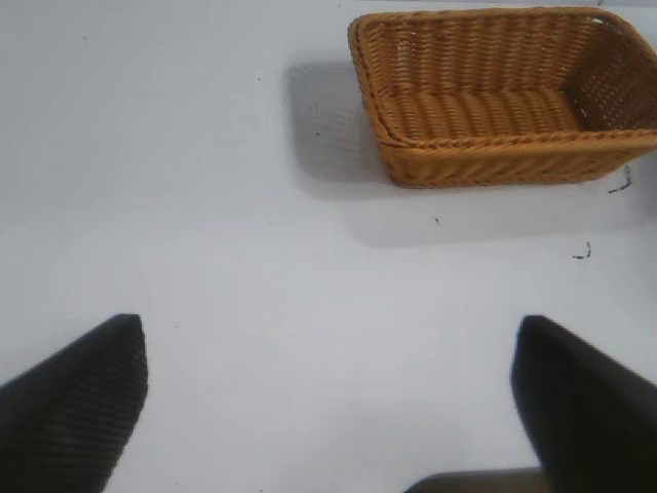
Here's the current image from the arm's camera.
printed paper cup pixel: Printed paper cup not found.
the basket at (503, 98) distance to camera (inches): 19.8
